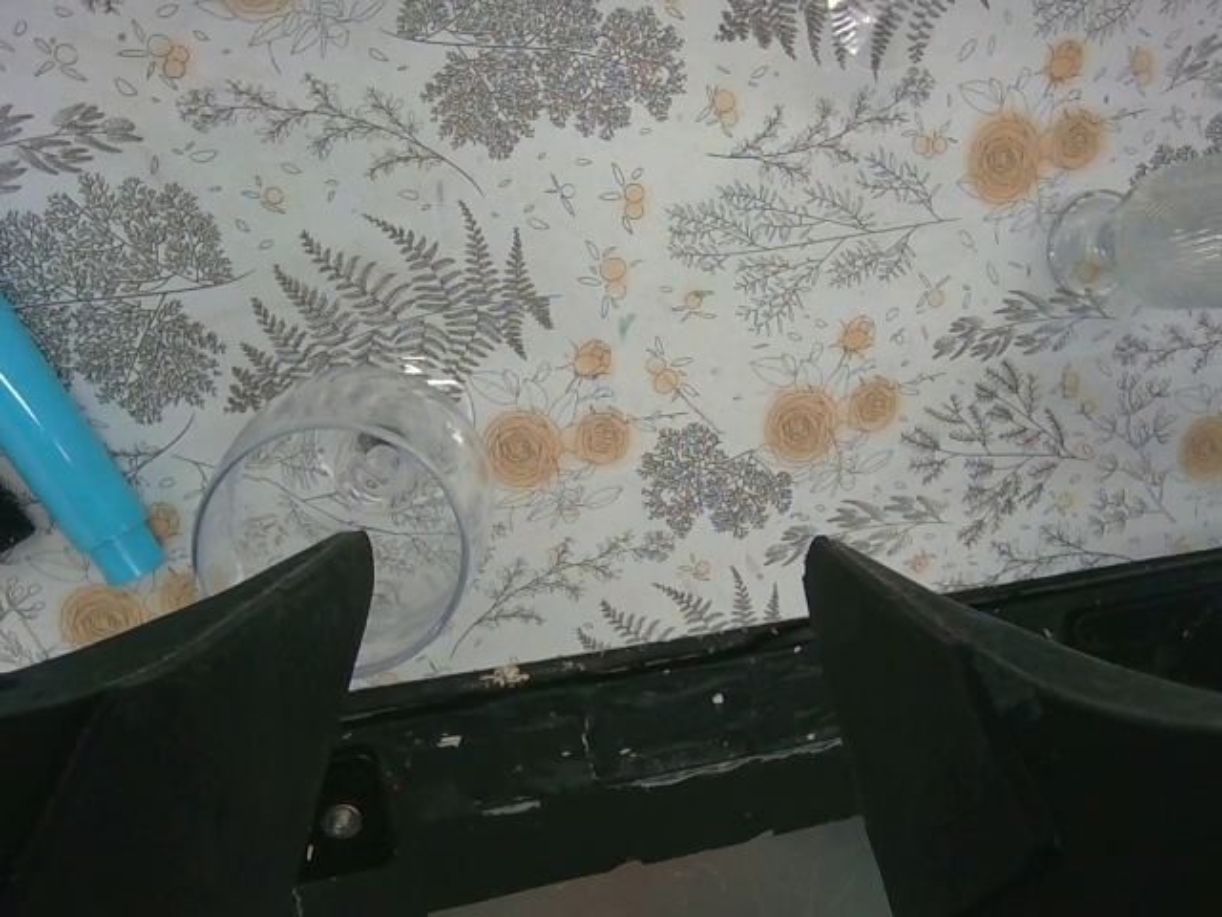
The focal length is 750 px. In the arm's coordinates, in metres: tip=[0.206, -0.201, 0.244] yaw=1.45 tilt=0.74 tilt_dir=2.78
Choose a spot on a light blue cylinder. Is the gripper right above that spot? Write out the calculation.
Light blue cylinder: at (58, 453)
Where the gripper would land: (498, 427)
Offset right in the image ≈ -0.185 m
Offset up in the image ≈ -0.004 m
Image right, in the arm's axes = (cos(yaw), sin(yaw)) = (cos(1.45), sin(1.45)) = (0.121, 0.993)
Image up, in the arm's axes = (-sin(yaw), cos(yaw)) = (-0.993, 0.121)
Move = offset right · image right + offset up · image up = -0.185 · (0.121, 0.993) + (-0.004) · (-0.993, 0.121) = (-0.018, -0.184) m
Target = tip + move = (0.206, -0.201) + (-0.018, -0.184) = (0.188, -0.385) m
Length of the move = √((-0.018)² + (-0.184)²) = 0.185 m
Lined up (within 0.02 m)? 0.185 ≥ 0.02, so no
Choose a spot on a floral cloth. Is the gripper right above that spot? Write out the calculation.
Floral cloth: at (715, 247)
Where the gripper would land: (498, 427)
Offset right in the image ≈ 0.106 m
Offset up in the image ≈ 0.087 m
Image right, in the arm's axes = (cos(yaw), sin(yaw)) = (cos(1.45), sin(1.45)) = (0.121, 0.993)
Image up, in the arm's axes = (-sin(yaw), cos(yaw)) = (-0.993, 0.121)
Move = offset right · image right + offset up · image up = 0.106 · (0.121, 0.993) + 0.087 · (-0.993, 0.121) = (-0.074, 0.116) m
Target = tip + move = (0.206, -0.201) + (-0.074, 0.116) = (0.132, -0.085) m
Length of the move = √((-0.074)² + 0.116²) = 0.138 m
Lined up (within 0.02 m)? 0.138 ≥ 0.02, so no
